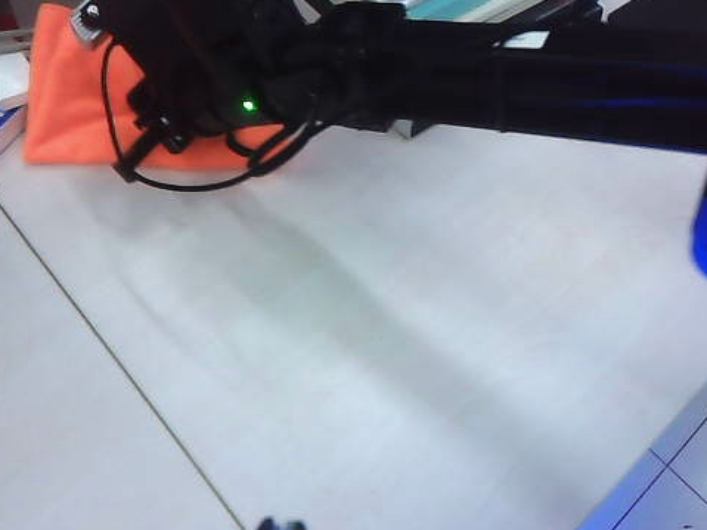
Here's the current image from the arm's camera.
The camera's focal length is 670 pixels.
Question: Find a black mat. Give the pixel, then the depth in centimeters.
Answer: I can't find the black mat in this picture.

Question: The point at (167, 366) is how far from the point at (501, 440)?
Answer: Close to 24.4 centimetres.

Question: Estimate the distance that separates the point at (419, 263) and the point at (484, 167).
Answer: Around 13.0 centimetres, point to point.

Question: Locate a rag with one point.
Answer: (62, 107)

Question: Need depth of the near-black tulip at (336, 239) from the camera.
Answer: I can't answer that: there isn't a near-black tulip in the photo.

